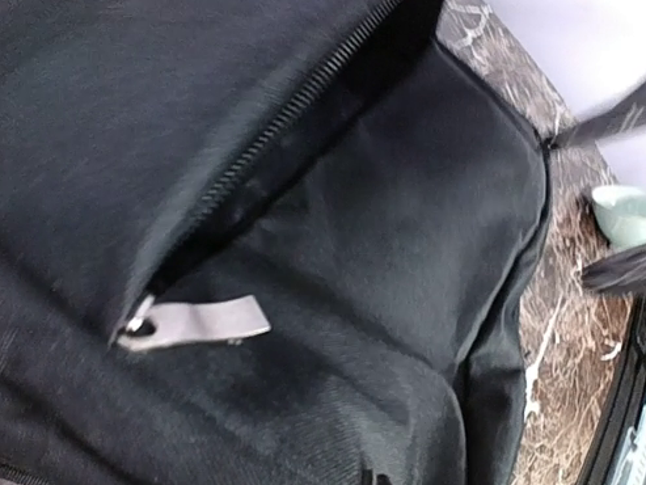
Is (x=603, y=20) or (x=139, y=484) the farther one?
(x=603, y=20)

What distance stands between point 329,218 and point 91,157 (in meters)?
0.096

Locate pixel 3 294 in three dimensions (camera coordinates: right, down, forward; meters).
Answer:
(-0.073, 0.011, 0.084)

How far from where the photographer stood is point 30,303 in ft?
0.283

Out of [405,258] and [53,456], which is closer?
[53,456]

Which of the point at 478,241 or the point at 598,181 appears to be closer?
the point at 478,241

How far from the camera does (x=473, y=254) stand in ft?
0.660

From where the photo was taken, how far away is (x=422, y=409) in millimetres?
134

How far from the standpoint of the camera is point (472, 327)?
0.188 m

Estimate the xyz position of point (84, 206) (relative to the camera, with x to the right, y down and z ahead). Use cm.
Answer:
(-5.7, -0.9, 9.6)

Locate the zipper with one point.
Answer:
(288, 122)

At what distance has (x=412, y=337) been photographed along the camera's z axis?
0.523 ft

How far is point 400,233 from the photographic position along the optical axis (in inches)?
7.32

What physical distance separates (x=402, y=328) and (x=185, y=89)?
0.108 meters

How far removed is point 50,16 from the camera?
11.7 cm

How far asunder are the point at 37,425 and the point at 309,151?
0.486 feet

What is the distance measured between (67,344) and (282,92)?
0.082 meters

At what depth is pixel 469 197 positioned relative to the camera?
0.707ft
